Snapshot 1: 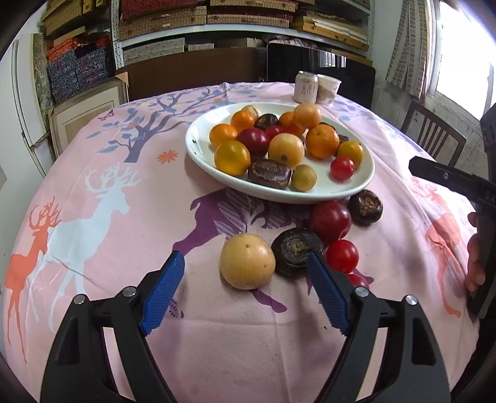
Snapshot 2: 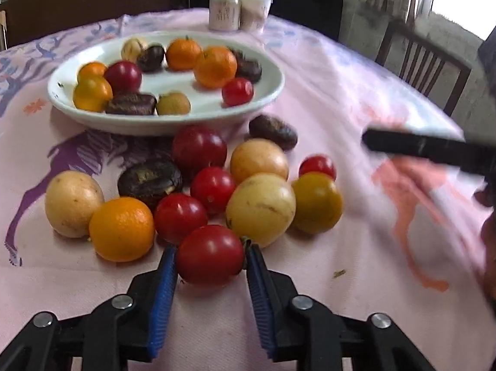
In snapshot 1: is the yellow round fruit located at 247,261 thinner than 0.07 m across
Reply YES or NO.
YES
